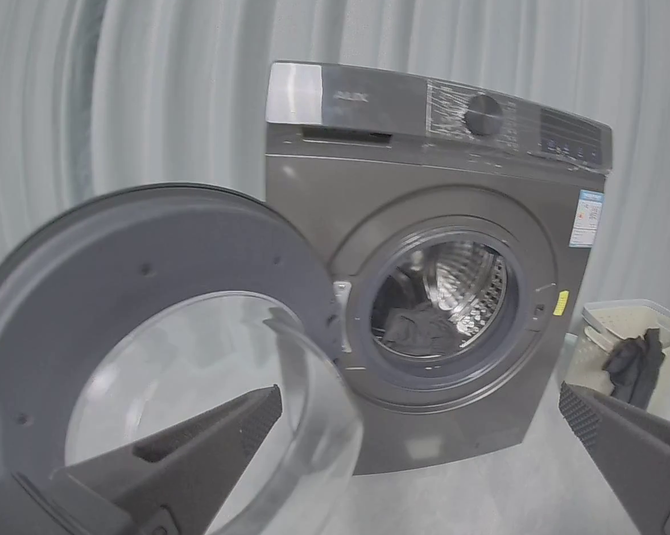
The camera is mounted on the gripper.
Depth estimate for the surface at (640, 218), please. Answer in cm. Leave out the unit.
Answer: 84
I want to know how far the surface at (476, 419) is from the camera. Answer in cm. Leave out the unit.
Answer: 59
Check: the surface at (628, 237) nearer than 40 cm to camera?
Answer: no
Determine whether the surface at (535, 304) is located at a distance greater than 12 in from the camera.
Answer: yes
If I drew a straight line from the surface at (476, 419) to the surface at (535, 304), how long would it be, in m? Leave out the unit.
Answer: 0.31
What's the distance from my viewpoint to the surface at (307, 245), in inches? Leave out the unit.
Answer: 14
